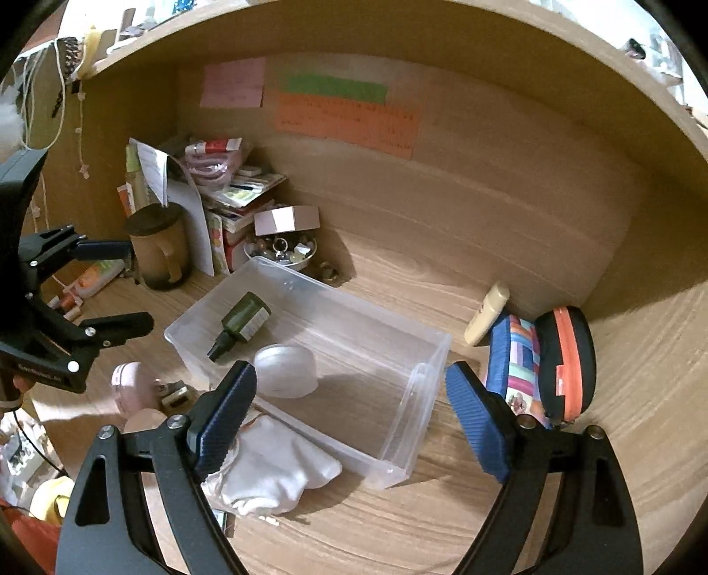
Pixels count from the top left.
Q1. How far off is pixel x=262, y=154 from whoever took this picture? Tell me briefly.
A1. I'd say 38.5 centimeters.

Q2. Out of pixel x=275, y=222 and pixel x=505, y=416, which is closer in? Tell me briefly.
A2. Pixel x=505, y=416 is closer to the camera.

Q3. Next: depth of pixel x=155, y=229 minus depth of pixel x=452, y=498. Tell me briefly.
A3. By about 7.9 centimeters.

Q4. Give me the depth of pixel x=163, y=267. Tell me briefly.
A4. Maybe 33.2 centimeters.

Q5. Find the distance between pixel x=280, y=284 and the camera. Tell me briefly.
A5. That's 35.1 centimeters.

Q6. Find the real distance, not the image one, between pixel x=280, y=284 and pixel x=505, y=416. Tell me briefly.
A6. roughly 31.8 centimeters

